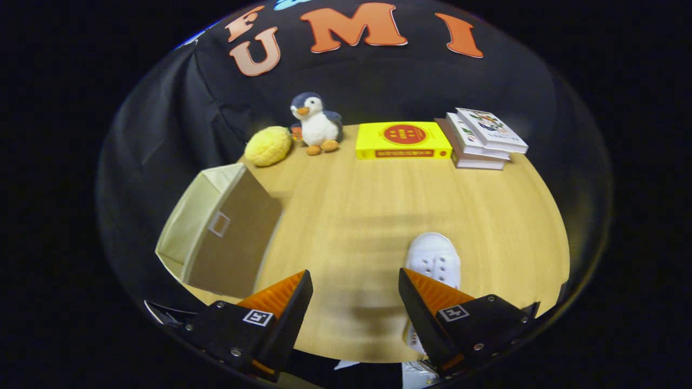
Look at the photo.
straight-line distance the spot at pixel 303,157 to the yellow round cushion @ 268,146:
123 millimetres
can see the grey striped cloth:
No
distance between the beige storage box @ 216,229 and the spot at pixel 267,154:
367 millimetres
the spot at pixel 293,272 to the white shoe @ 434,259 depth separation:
76 millimetres
